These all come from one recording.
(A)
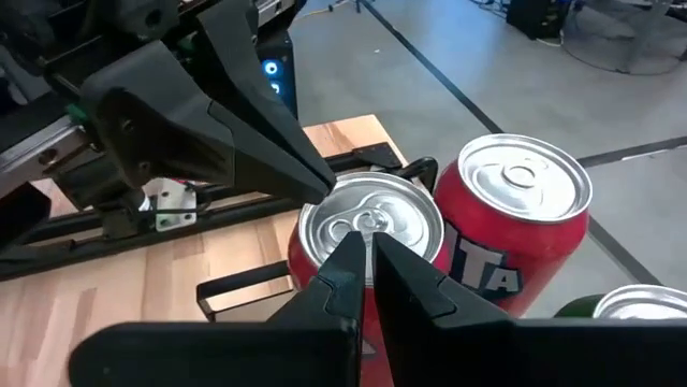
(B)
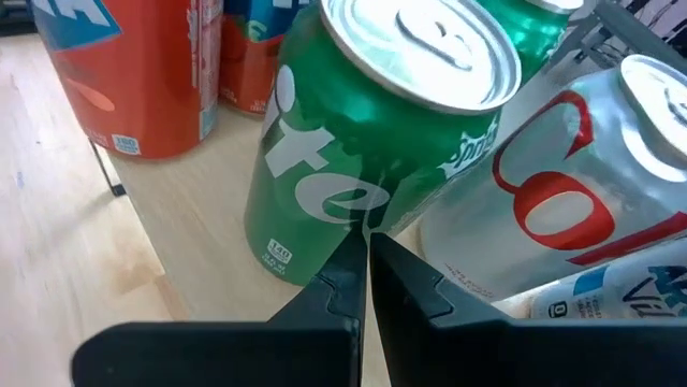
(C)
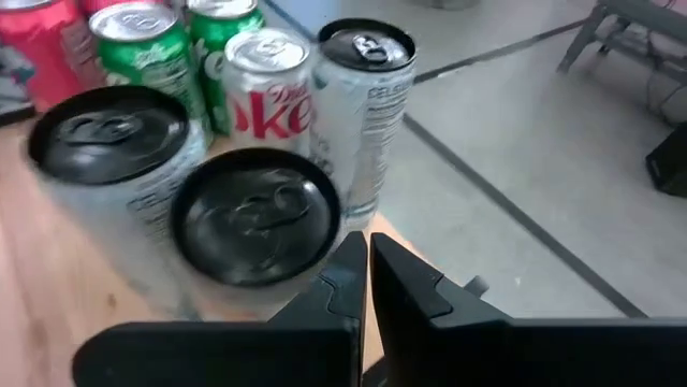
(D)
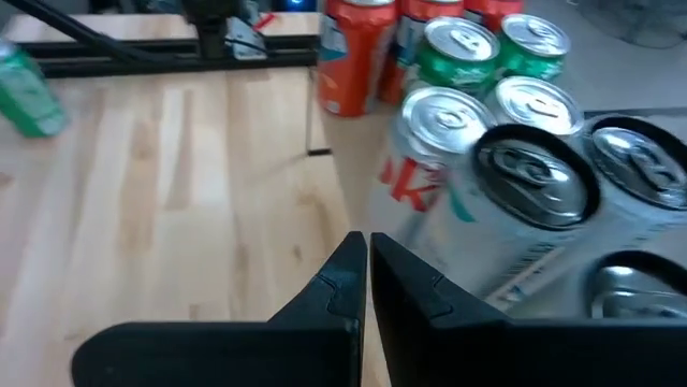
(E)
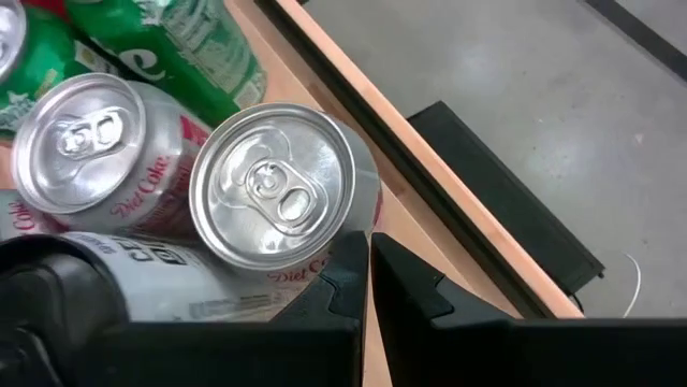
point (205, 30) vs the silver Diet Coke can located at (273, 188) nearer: silver Diet Coke can located at (273, 188)
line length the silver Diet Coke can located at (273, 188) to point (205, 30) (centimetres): 11.2
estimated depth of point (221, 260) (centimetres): 11.7
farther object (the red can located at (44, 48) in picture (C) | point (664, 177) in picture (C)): point (664, 177) in picture (C)
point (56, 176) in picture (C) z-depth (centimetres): 11.0
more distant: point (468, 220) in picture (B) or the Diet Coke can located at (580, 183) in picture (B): point (468, 220) in picture (B)
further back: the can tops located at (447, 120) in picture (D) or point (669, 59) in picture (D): point (669, 59) in picture (D)
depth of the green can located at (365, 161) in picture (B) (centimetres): 9.0
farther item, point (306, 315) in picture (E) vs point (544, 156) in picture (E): point (544, 156) in picture (E)
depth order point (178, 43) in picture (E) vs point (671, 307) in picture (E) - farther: point (671, 307) in picture (E)
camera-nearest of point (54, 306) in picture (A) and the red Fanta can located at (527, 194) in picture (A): red Fanta can located at (527, 194) in picture (A)
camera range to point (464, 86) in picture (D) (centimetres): 25.0
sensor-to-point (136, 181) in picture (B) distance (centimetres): 16.6
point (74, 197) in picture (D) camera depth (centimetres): 44.3
